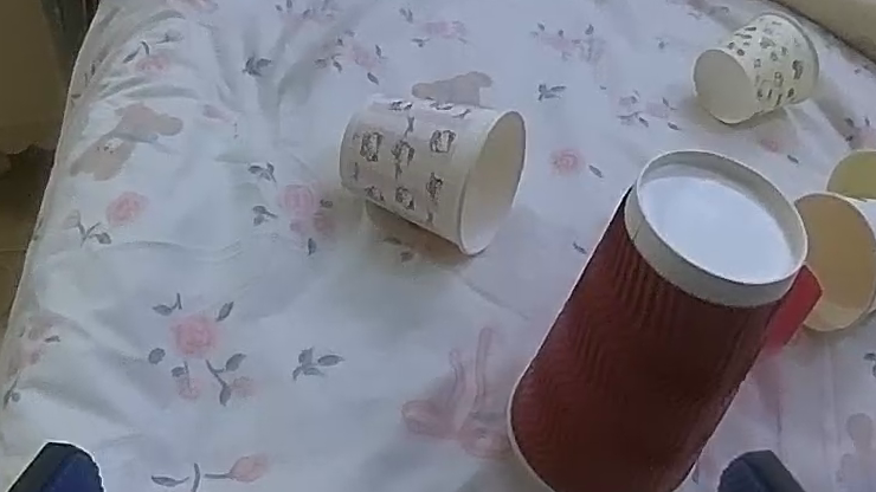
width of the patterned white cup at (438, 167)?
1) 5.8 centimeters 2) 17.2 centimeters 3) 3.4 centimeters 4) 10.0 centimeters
1
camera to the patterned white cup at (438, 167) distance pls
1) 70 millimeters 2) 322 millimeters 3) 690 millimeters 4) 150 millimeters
2
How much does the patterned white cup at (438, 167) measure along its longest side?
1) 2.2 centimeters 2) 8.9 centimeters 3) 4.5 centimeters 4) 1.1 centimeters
2
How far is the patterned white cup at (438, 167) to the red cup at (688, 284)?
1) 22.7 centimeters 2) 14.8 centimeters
2
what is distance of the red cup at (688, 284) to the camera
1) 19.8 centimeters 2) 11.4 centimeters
1
